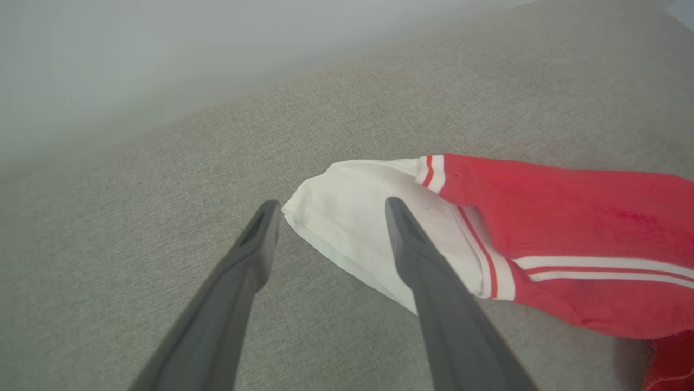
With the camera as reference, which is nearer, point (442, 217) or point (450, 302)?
point (450, 302)

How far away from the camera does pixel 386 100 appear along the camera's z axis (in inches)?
10.08

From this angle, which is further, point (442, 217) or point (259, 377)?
point (442, 217)

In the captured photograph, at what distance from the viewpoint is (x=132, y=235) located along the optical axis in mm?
198

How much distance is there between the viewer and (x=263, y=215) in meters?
0.092

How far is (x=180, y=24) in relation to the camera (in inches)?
12.36

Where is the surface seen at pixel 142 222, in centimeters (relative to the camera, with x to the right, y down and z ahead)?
(-15.8, 2.7, 20.2)

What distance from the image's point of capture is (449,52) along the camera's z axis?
0.292m

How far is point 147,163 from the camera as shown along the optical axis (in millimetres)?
230

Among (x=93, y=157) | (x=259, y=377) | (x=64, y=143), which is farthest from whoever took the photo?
(x=64, y=143)

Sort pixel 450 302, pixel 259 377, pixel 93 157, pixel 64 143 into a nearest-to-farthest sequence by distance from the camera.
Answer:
pixel 450 302 → pixel 259 377 → pixel 93 157 → pixel 64 143

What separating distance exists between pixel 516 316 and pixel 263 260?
0.182 m

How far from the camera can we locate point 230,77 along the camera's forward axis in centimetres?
40.6

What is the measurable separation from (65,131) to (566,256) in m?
0.608

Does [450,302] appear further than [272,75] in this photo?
No

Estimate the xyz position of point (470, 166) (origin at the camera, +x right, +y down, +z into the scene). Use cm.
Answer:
(9.3, -1.6, 19.7)

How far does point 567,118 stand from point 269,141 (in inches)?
11.15

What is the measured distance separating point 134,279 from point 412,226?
204 millimetres

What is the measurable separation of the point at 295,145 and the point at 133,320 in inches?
6.76

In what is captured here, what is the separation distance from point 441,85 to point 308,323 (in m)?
0.246

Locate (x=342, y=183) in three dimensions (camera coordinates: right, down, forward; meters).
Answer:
(-0.002, -0.003, 0.209)

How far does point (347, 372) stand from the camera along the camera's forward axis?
162 mm

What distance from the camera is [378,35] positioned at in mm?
444
